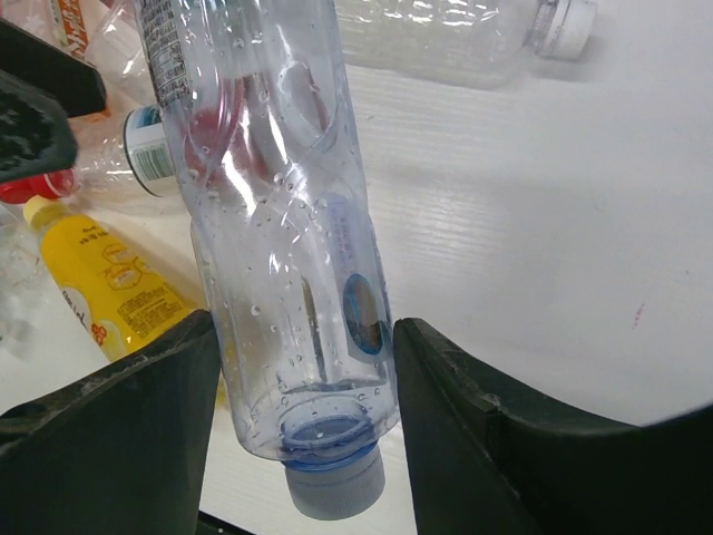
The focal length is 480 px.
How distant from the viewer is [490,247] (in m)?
0.31

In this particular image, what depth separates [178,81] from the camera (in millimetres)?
115

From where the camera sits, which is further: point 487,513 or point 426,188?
point 426,188

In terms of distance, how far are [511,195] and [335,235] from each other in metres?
0.22

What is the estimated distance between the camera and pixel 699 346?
0.947ft

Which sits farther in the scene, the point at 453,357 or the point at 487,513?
the point at 453,357

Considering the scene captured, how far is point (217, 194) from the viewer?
12.0cm

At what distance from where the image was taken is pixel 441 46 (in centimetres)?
32.8

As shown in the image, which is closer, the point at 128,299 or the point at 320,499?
the point at 320,499

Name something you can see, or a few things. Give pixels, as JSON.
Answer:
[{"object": "clear bottle", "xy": [282, 256]}]

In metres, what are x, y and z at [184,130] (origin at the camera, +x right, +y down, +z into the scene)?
(-0.044, -0.034, 0.118)

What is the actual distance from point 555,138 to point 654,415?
0.17m

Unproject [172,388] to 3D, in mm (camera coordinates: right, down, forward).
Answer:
(-37, 24, 93)

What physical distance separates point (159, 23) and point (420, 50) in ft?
0.82

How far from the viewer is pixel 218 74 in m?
0.11

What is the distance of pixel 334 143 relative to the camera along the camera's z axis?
0.12m

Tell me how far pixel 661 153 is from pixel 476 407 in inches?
11.26

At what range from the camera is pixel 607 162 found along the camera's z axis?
0.996 ft
